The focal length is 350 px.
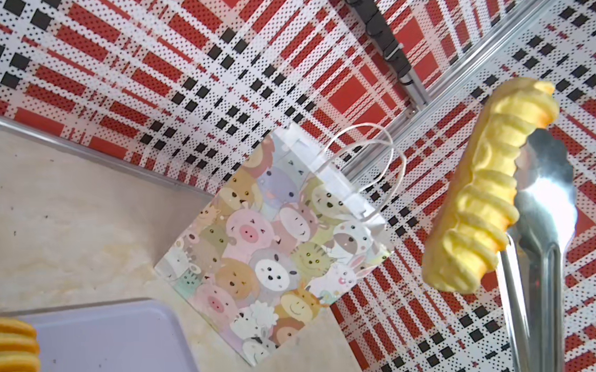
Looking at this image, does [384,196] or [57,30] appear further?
[384,196]

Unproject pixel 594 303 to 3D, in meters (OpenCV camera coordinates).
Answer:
(0.517, 0.198, 0.676)

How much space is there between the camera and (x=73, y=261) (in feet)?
1.308

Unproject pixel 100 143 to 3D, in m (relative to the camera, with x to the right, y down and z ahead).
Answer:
(-0.357, -0.071, 0.608)

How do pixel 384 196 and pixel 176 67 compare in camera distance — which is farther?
pixel 384 196

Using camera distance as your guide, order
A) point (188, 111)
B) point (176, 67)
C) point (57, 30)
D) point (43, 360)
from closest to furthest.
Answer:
point (43, 360) → point (57, 30) → point (176, 67) → point (188, 111)

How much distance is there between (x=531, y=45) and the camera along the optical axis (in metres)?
0.854

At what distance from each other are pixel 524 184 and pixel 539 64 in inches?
28.62

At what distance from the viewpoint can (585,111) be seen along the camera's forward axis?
2.518 ft

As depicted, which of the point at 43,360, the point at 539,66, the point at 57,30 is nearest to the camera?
the point at 43,360

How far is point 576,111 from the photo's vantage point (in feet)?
2.545

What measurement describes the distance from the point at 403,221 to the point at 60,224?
730 mm

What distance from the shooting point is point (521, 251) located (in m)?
0.259

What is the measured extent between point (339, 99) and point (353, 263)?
0.437 meters

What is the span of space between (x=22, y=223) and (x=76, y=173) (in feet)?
0.437

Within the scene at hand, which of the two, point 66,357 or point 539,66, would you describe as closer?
point 66,357

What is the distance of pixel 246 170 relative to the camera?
42.8 cm

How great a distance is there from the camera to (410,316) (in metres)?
0.824

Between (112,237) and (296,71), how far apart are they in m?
0.436

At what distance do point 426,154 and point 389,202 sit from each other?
0.447 feet

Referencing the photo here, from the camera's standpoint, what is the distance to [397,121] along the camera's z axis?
3.071 ft

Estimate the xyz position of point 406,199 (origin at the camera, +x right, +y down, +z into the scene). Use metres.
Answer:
(0.258, 0.034, 0.904)

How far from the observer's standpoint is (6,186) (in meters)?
0.394
